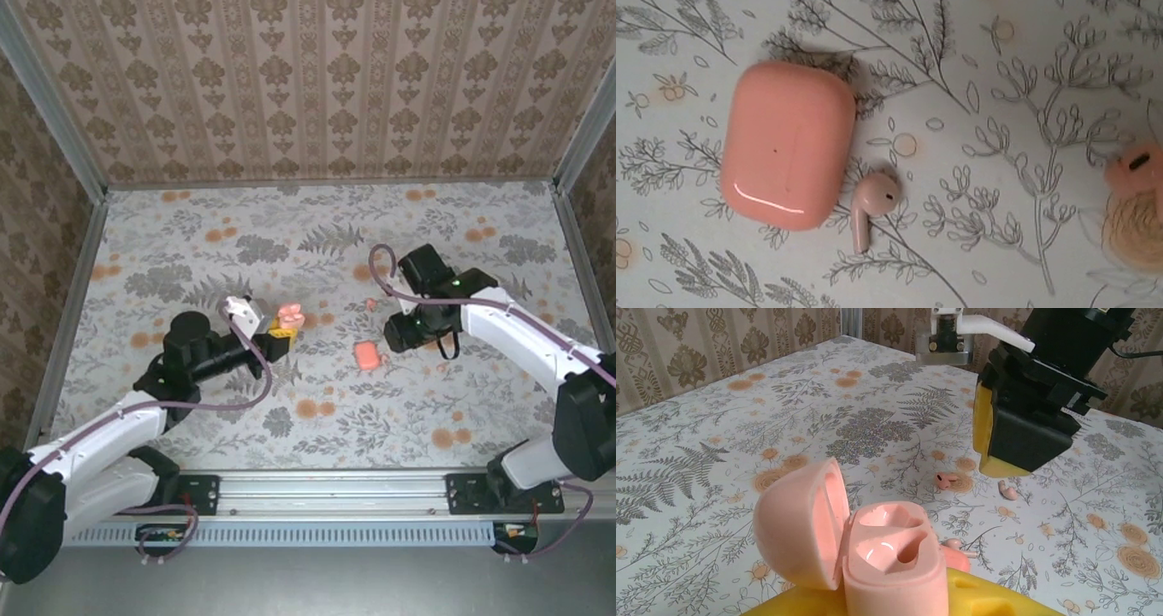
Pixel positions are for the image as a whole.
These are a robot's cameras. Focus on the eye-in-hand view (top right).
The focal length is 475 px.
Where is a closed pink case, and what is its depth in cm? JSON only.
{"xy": [787, 144], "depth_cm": 16.3}
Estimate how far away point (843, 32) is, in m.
0.18
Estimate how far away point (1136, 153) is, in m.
0.16
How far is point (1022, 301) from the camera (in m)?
0.18
